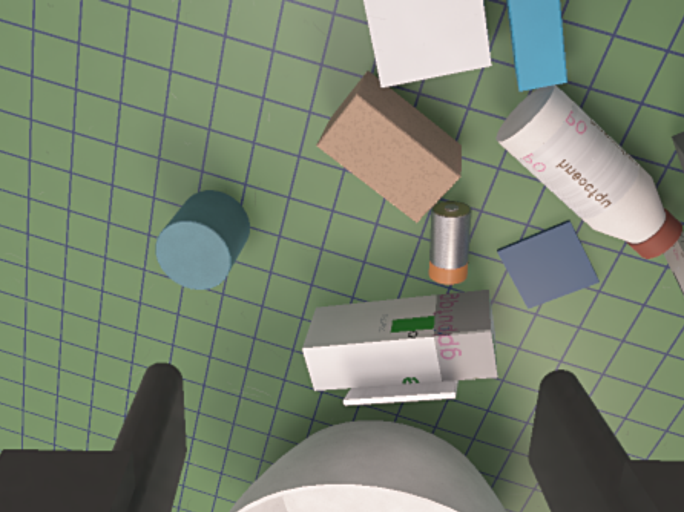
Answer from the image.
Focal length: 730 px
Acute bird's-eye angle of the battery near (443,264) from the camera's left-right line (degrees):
88
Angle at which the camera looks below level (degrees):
60
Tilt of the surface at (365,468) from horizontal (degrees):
77
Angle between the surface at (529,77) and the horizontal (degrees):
0
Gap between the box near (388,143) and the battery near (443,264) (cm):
1
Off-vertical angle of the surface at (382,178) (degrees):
90
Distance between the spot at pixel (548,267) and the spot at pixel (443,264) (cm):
7
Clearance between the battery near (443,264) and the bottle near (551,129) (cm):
5
